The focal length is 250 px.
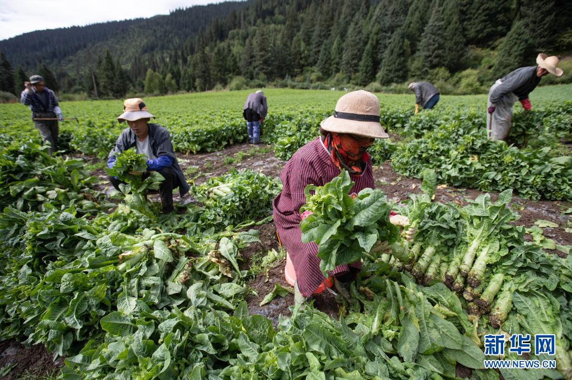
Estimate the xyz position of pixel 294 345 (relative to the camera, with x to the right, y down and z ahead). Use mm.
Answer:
(57, 995, 1626)

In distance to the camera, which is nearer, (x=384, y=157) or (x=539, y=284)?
(x=539, y=284)

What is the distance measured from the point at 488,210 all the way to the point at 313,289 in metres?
1.82

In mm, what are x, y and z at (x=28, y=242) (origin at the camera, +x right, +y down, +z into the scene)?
(-2774, 566, 2734)

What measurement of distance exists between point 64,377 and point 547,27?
5716 cm

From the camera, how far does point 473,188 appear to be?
549cm

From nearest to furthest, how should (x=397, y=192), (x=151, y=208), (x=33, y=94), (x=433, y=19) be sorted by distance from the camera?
1. (x=151, y=208)
2. (x=397, y=192)
3. (x=33, y=94)
4. (x=433, y=19)

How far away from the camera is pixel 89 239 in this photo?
2875 millimetres

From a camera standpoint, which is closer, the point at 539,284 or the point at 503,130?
the point at 539,284

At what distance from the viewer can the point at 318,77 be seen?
73750mm

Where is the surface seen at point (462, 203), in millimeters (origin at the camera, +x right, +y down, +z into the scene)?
(3401, 258, 4891)

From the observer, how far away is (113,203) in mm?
4375

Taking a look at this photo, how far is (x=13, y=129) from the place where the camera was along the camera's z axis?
379 inches

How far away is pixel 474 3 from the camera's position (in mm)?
51312

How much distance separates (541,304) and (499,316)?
1.01 ft

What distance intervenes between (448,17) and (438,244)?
71.2 meters

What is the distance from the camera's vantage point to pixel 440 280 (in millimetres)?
2418

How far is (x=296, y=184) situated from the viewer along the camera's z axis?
2.49m

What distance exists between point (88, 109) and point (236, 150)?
18.7 meters

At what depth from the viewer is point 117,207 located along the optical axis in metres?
4.23

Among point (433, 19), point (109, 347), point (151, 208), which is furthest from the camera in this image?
point (433, 19)

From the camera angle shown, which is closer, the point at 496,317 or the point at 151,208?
the point at 496,317

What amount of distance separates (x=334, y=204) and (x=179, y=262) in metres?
2.04
